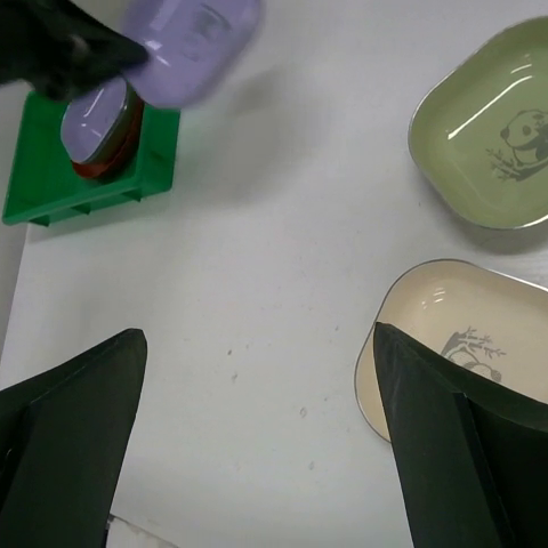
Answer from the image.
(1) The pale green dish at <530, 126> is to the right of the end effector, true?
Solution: Yes.
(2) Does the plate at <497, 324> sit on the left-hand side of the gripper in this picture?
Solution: No.
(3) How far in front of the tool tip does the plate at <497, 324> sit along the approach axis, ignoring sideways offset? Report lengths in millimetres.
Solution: 102 mm in the pointing direction.
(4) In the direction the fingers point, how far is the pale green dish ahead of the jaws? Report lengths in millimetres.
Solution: Still 227 mm.
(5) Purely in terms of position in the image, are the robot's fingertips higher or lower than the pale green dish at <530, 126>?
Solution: The robot's fingertips are lower in the image.
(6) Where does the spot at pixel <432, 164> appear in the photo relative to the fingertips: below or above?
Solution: The spot at pixel <432, 164> appears above the fingertips in the photo.
